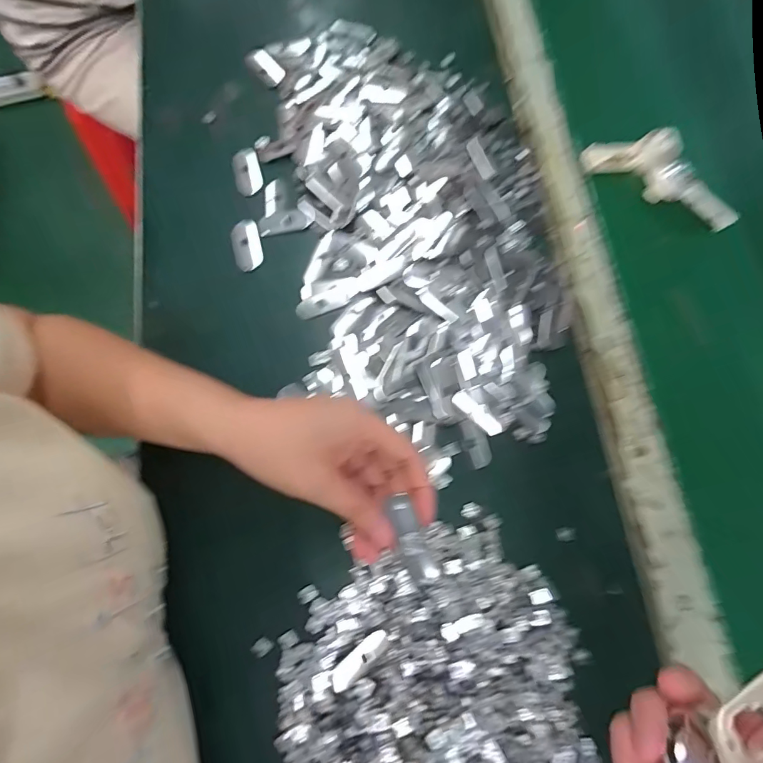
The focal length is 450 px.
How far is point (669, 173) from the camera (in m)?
0.447
